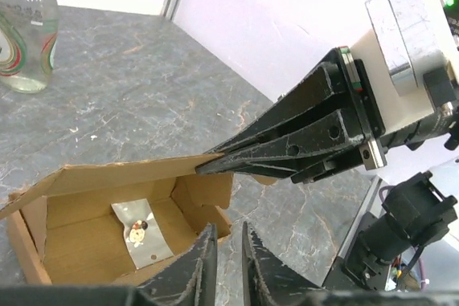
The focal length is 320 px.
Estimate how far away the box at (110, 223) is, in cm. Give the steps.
Physical span ~ 19.5 cm
Endpoints: (7, 232), (224, 215)
Span in the image = sqrt((224 - 7)**2 + (232 - 215)**2) = 218 px
Depth = focal length * physical span / span in the image = 320 * 19.5 / 218 = 28.6 cm
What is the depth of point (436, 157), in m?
0.70
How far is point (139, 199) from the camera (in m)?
0.36
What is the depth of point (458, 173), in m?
0.41
